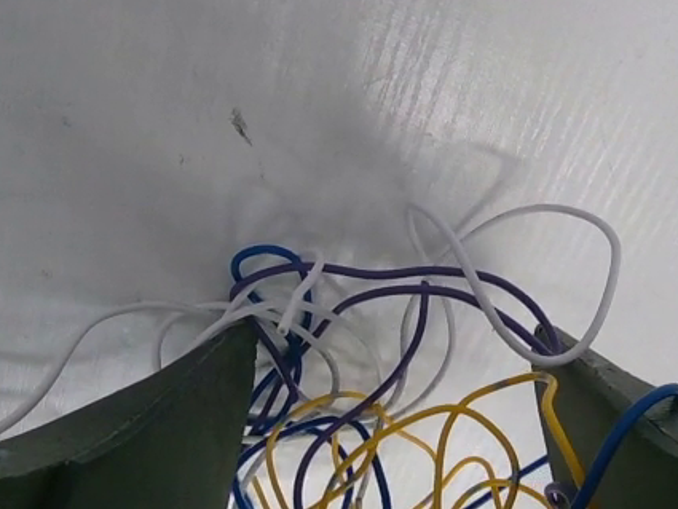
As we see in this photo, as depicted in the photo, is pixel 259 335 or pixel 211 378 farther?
pixel 259 335

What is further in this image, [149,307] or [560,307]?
[560,307]

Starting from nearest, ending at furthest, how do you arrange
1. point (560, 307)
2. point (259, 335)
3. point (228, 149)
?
point (228, 149)
point (259, 335)
point (560, 307)

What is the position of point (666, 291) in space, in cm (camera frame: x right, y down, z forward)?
(9.7, 1.1, 17.7)

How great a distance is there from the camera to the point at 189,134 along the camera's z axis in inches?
4.94

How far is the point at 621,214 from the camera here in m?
0.160

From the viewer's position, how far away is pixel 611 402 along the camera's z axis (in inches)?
3.68

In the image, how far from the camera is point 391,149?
136 mm

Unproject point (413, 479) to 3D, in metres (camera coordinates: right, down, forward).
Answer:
(0.023, 0.068, 0.186)

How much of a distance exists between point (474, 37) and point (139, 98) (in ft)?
0.223

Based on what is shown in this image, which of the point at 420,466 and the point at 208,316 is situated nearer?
the point at 208,316

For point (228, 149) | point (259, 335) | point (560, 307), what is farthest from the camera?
point (560, 307)

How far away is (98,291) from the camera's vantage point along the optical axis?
136 millimetres

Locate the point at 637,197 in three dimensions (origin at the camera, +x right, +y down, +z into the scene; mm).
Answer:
(79, -15, 159)

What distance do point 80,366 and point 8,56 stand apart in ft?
0.215

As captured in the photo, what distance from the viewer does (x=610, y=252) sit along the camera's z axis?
0.542 feet

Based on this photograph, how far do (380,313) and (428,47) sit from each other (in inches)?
2.52

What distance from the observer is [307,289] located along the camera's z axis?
0.477 feet

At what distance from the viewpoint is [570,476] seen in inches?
4.63

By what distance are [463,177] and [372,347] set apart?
4.9cm

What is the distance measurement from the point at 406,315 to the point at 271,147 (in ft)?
0.181

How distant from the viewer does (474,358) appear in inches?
6.70

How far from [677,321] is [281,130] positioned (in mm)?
136
